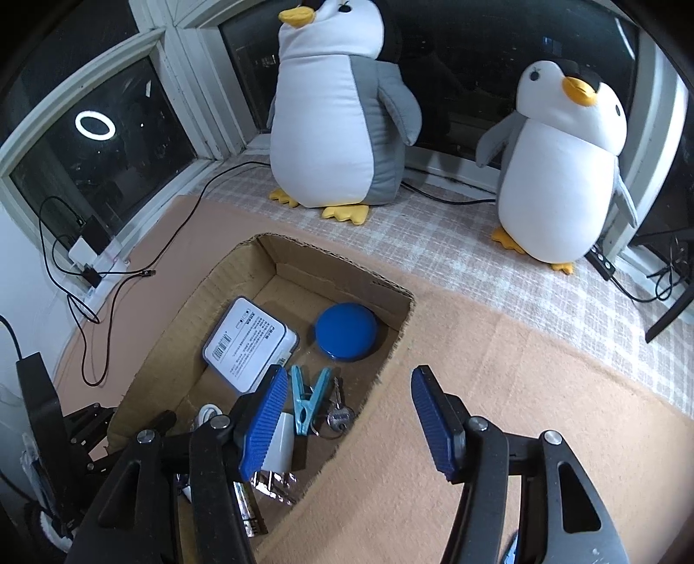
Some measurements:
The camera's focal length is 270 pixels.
* **distance from camera to the surface at [265, 217]:** 35 centimetres
* **the surface at [193, 421] camera range:** 20 centimetres
* **Distance (the surface at [324, 322], the surface at [439, 328]):** 10 centimetres
* **the surface at [331, 412]–the surface at [142, 157] distance:** 60 centimetres
